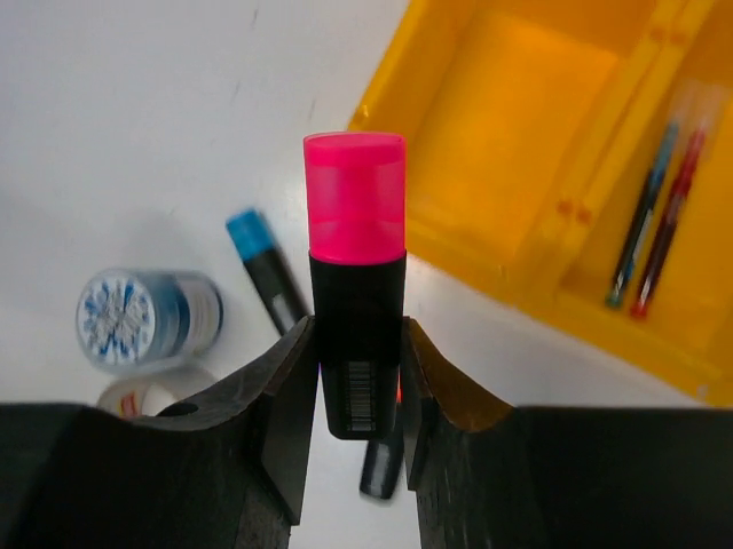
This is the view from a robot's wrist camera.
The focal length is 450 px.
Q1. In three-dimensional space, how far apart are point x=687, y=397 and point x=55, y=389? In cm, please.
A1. 46.9 centimeters.

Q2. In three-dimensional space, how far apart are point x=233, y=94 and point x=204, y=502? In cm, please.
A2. 33.8 centimeters.

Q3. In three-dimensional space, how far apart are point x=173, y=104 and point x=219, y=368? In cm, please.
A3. 20.9 centimeters.

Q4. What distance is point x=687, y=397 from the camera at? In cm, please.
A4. 26.5 centimeters.

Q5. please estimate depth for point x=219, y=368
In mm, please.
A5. 338 millimeters.

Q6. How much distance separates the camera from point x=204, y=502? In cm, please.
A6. 5.5 centimeters.

